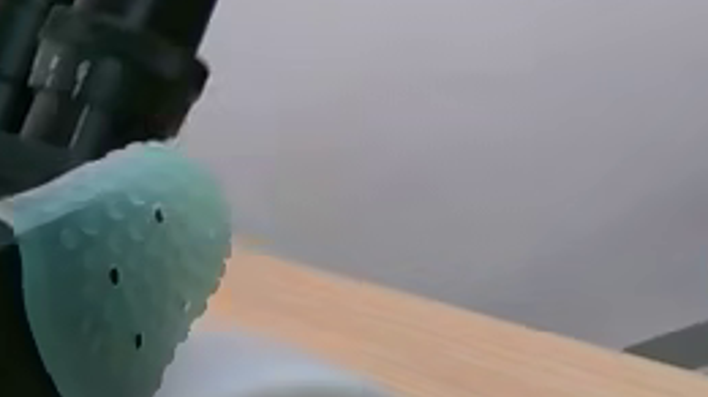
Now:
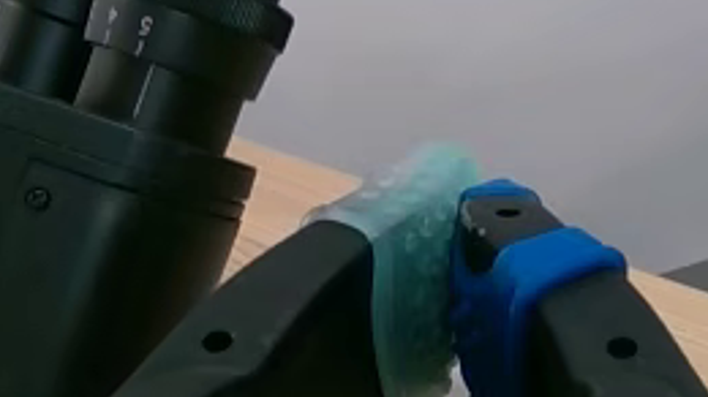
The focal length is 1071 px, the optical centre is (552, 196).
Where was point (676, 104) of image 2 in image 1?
[601, 193]
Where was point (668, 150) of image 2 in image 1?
[595, 238]
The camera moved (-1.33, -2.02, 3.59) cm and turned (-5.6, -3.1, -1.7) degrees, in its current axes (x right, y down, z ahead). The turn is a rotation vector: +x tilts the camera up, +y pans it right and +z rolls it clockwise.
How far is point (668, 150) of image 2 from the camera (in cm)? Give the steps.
Same point in image 1: (595, 238)
Lens distortion: small
Corrected for the turn = (595, 238) rotated by (5.6, 3.1, 1.7) degrees = (654, 135)
Parallax in y = 135 - 150 = -15 px
Pixels from centre = 135 - 196 = -61 px
Depth = (focal length × move down - pixels from centre × move ahead) / parallax = (1071 × (-2.02) - (-61) × 3.59) / (-15) = (-2163.42 - (-218.99)) / (-15) = -1944.43 / (-15) = 129.6 cm
